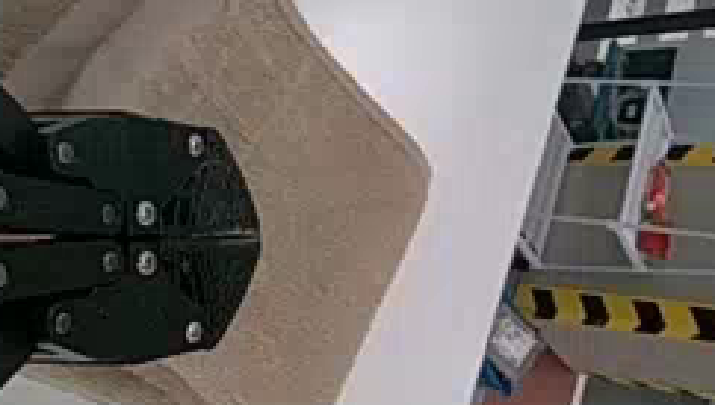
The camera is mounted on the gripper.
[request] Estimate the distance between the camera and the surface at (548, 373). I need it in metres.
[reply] 2.64 meters
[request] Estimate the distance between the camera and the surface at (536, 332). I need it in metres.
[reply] 2.14 meters
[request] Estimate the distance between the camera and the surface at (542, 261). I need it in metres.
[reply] 2.23 meters
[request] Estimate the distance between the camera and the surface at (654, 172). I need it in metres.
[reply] 1.93 meters
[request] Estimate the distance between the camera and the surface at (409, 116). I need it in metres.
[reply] 0.41 meters
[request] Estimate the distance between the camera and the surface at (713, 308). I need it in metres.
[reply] 1.83 meters
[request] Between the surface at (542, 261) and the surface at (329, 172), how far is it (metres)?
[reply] 2.06 meters
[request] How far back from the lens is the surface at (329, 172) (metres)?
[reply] 0.30 meters
